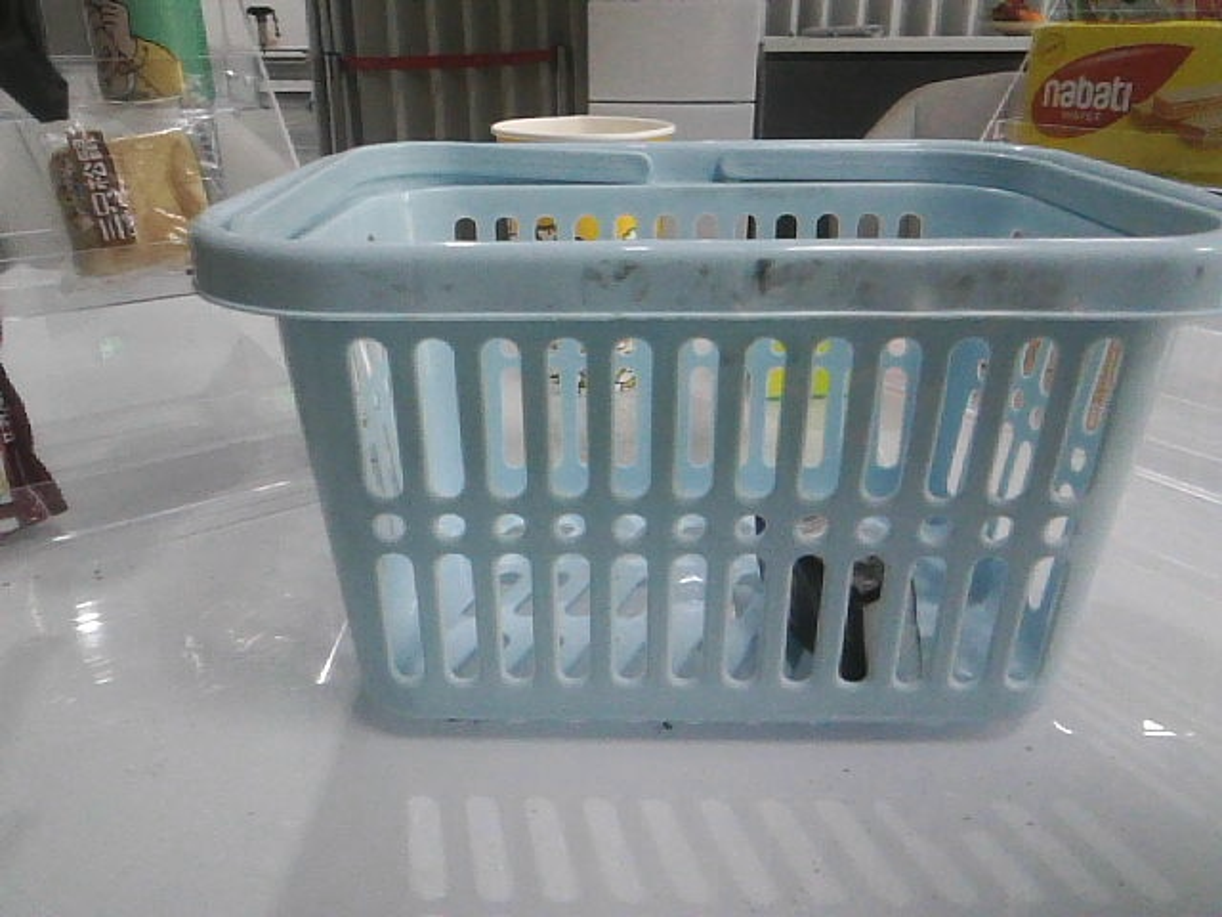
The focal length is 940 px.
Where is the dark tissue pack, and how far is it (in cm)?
(852, 665), 32.6 cm
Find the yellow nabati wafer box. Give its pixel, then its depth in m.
(1140, 98), 0.591 m
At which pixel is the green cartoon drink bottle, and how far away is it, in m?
(144, 50), 0.561 m
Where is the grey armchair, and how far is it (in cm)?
(986, 107), 165.7 cm
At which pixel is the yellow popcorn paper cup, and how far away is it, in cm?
(564, 127), 67.7 cm
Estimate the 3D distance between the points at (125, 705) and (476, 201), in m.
0.26
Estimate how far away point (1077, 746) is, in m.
0.34
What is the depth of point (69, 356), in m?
0.74
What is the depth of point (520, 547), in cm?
30.0
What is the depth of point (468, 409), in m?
0.28
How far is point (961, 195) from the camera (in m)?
0.43
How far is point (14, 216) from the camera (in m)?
1.41
